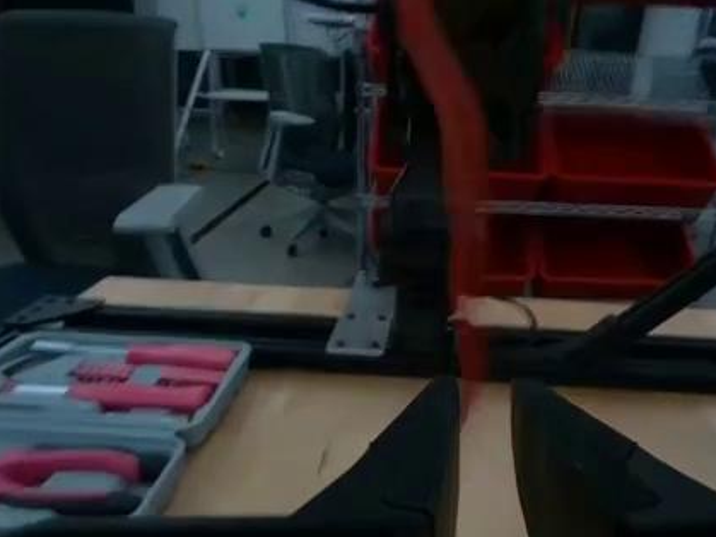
Moving forward 50 cm along where it's aimed, does the hand stay short of the grey tool tray at pixel (60, 411)? True or false?
False.
Is the grey tool tray at pixel (60, 411) left or right of the robot hand?
left
In the eye-in-hand camera, how far vertically is the grey tool tray at pixel (60, 411) from the gripper's approach line (cm)? Digits only. Use signs: + is up.
-14.8
